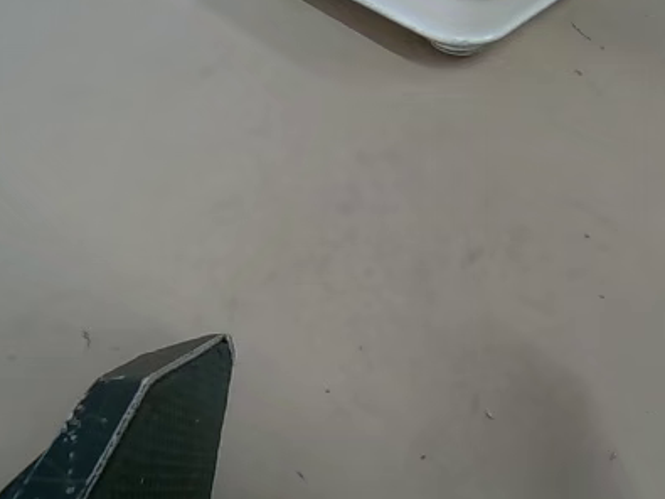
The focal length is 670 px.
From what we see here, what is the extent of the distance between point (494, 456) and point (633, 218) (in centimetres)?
7.7

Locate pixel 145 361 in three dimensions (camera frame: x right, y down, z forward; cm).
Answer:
(-2.4, 1.4, 8.6)

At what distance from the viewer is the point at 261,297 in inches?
5.25

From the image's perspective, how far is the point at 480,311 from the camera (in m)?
0.136

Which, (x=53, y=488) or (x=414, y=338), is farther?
(x=414, y=338)

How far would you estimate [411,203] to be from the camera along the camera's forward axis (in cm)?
15.4

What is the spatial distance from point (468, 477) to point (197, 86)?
114 mm

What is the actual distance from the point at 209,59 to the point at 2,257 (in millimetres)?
75

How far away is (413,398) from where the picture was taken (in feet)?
0.398

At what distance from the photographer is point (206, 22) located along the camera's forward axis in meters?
0.188

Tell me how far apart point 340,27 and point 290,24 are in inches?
0.56

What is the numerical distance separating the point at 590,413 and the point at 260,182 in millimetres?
86

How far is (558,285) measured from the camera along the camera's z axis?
142 mm

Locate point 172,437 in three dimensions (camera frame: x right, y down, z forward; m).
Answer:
(-0.019, 0.022, 0.079)

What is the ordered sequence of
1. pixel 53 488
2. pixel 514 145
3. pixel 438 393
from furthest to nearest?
pixel 514 145, pixel 438 393, pixel 53 488

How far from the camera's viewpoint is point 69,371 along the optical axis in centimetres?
11.8

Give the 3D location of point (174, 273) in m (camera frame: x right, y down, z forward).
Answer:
(-0.031, 0.005, 0.135)

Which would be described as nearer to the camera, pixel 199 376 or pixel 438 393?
pixel 199 376

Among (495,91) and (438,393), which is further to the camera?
(495,91)

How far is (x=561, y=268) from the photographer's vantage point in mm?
146

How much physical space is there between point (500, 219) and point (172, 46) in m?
0.095

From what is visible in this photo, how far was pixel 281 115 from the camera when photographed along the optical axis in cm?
16.9

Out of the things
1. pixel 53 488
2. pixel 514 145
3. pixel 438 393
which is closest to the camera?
pixel 53 488
